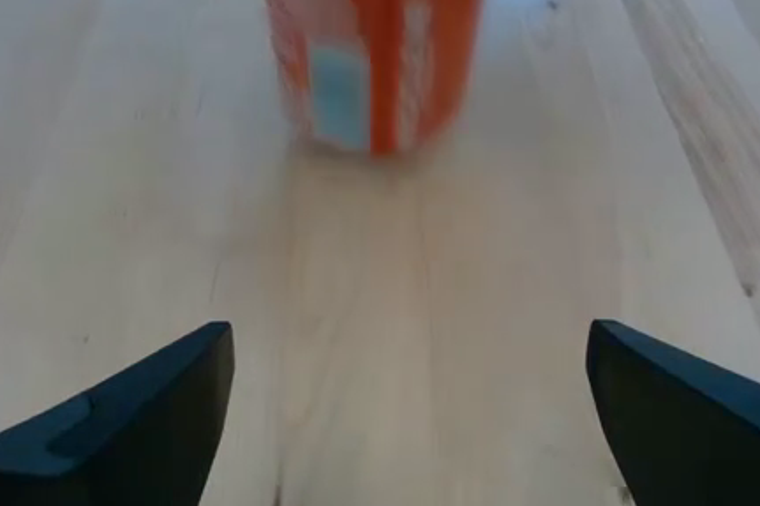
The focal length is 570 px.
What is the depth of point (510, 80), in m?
0.223
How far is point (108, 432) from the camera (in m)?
0.063
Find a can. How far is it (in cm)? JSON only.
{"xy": [378, 29], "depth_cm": 15.8}
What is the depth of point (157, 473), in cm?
7.4
